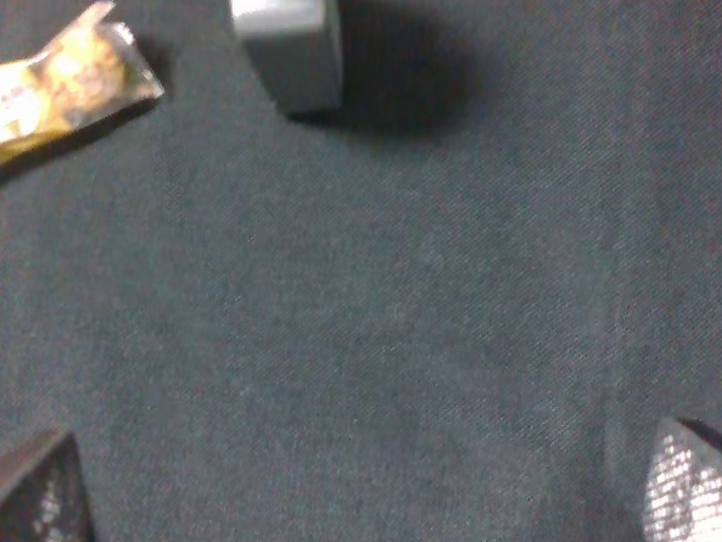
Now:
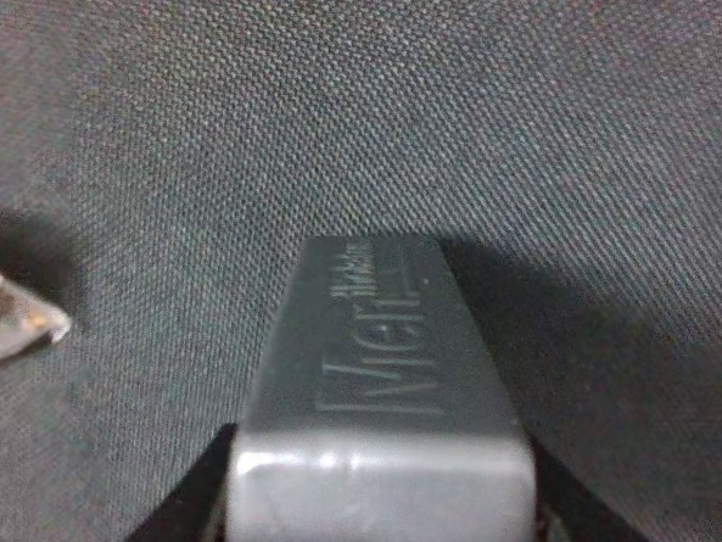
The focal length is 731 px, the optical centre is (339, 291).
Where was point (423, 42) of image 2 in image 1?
out of view
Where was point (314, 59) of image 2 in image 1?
out of view
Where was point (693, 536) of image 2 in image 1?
[537, 183]
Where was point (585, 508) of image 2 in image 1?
on the gripper
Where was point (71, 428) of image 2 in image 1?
[163, 159]
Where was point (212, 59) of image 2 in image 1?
out of view
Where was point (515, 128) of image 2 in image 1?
out of view
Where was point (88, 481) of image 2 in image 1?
[172, 194]
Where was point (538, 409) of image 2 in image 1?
[428, 114]
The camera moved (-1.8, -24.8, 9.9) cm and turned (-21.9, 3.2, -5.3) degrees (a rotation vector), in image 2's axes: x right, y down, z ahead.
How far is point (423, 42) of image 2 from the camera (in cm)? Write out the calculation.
Same point in image 1: out of view, so can't triangulate
Depth by eye ≈ 17.9 cm
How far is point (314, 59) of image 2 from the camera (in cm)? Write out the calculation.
Same point in image 1: out of view, so can't triangulate
Depth by eye ≈ 18.1 cm
